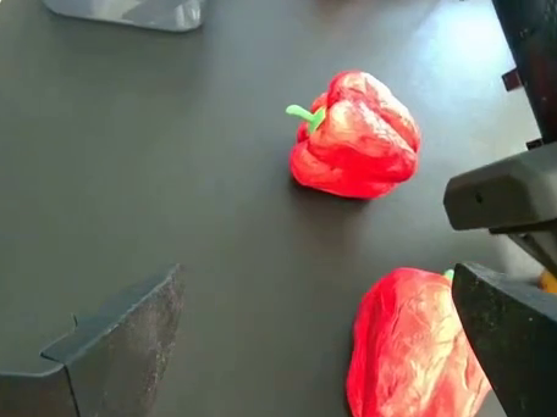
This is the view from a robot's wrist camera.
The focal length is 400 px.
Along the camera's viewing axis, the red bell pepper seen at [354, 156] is 23 cm out.
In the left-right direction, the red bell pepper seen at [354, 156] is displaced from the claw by 3 cm right.
